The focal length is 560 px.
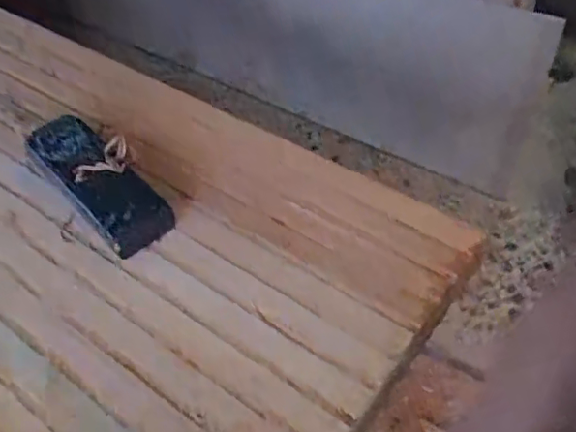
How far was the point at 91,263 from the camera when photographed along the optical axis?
0.522 metres

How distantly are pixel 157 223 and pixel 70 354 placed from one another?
138 millimetres

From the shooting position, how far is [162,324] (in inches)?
18.78

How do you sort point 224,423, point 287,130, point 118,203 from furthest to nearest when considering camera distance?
1. point 287,130
2. point 118,203
3. point 224,423

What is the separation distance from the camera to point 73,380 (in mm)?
446

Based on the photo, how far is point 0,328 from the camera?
0.483 m

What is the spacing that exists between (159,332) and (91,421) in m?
0.083

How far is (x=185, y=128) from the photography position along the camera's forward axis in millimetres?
644

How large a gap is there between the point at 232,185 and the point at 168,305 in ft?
0.481

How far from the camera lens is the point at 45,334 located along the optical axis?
0.477 meters

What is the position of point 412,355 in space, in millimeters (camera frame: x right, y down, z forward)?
(99, 111, 439)

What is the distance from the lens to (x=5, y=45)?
2.589 ft

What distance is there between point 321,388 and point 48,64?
0.572m

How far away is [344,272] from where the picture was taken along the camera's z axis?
497 millimetres

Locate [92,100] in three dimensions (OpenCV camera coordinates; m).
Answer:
(-0.233, -0.138, 0.686)

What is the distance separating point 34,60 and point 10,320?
16.23 inches

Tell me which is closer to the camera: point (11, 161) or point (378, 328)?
point (378, 328)

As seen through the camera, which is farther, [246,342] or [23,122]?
[23,122]

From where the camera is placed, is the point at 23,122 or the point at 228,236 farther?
the point at 23,122

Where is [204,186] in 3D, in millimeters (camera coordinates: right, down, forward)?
(-84, -30, 576)

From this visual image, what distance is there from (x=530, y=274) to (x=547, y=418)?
114.3cm

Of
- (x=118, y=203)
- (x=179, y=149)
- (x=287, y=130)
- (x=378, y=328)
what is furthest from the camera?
(x=287, y=130)

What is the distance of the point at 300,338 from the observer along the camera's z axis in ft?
1.497
